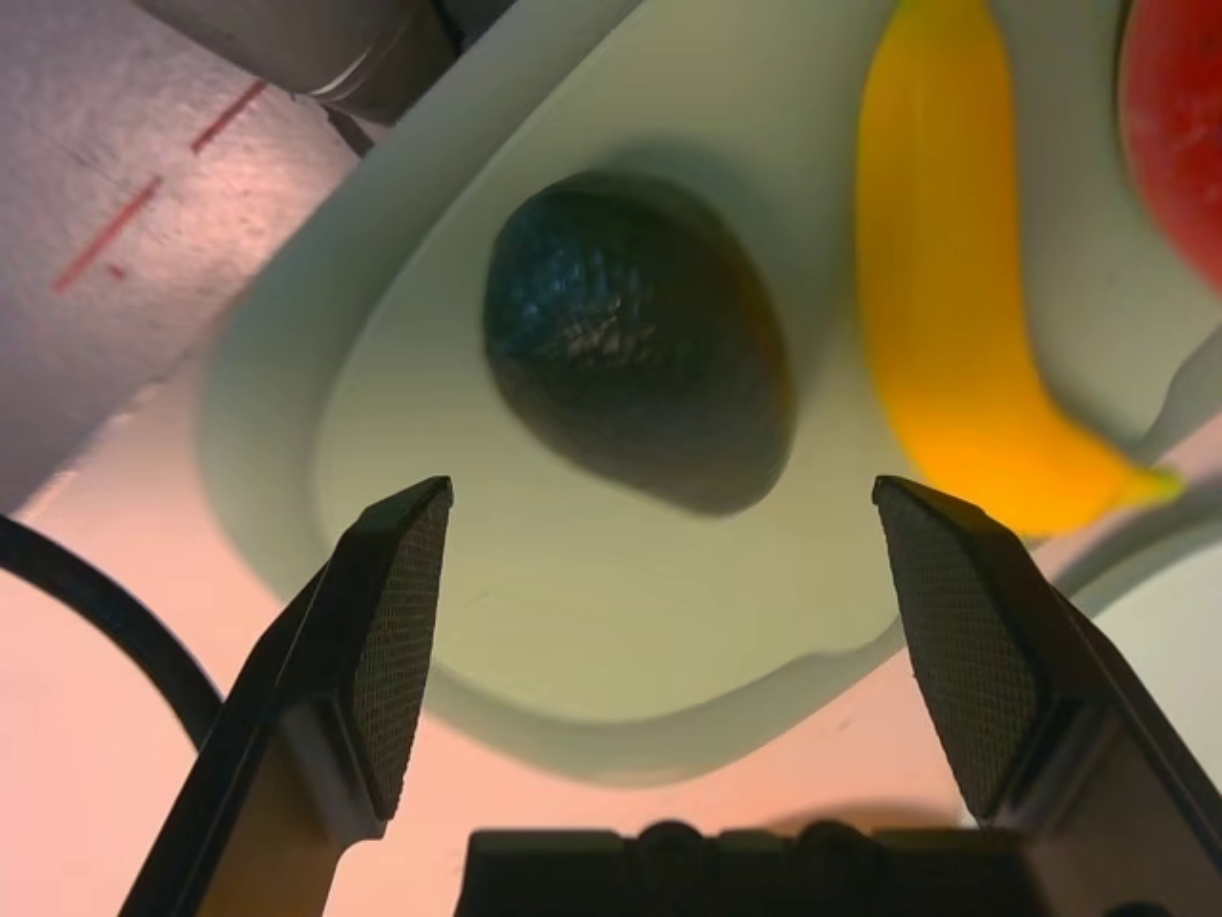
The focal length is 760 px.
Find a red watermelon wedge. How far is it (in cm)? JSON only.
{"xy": [1169, 96], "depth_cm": 16.1}
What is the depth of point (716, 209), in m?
0.17
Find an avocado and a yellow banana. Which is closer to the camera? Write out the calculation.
Avocado: pixel (634, 344), depth ≈ 14.3 cm
Yellow banana: pixel (974, 415), depth ≈ 18.1 cm
Depths: 14.3 < 18.1
Closer: avocado
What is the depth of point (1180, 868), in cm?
6.7
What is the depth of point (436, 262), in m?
0.17
